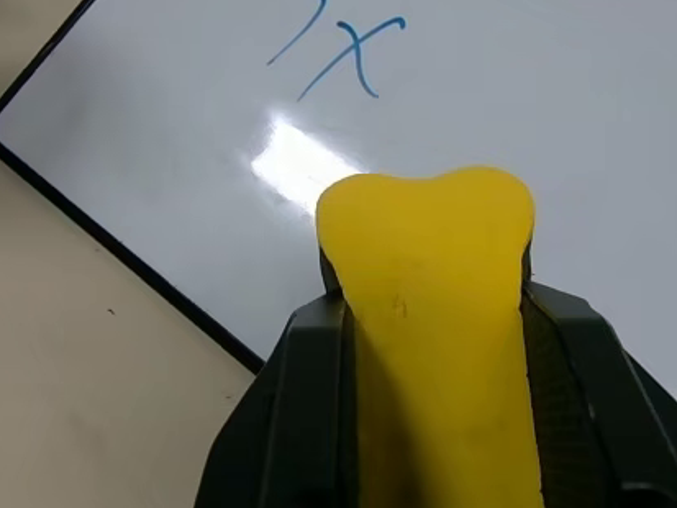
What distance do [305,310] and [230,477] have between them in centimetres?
3.3

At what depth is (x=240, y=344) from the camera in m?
0.197

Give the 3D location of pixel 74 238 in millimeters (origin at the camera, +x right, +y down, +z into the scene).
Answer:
(-89, -5, 224)

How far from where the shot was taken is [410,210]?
10.2cm

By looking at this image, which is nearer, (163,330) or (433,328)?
(433,328)

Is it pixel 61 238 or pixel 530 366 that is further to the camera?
pixel 61 238

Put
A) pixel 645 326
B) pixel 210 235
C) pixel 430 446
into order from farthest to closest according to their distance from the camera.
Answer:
pixel 210 235 → pixel 645 326 → pixel 430 446

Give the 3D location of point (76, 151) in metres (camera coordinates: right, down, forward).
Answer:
(-0.093, -0.037, 0.235)

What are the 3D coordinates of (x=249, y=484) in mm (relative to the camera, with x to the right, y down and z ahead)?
(-9, 23, 64)

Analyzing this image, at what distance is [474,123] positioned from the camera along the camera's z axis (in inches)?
7.79

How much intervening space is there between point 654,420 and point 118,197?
196 millimetres

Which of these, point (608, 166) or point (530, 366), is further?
point (608, 166)

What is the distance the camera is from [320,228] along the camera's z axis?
102 millimetres

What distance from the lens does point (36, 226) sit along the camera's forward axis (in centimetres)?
22.9

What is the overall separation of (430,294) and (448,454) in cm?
2.3

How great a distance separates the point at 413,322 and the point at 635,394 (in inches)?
1.33

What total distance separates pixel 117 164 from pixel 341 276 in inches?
6.13

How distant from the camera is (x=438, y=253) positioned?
3.88 inches

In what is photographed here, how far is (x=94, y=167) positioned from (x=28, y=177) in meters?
0.026

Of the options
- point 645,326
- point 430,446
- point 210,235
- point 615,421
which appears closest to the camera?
point 615,421

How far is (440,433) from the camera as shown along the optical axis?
0.087 metres

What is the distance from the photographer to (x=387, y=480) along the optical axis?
0.087m

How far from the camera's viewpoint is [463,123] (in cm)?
19.9
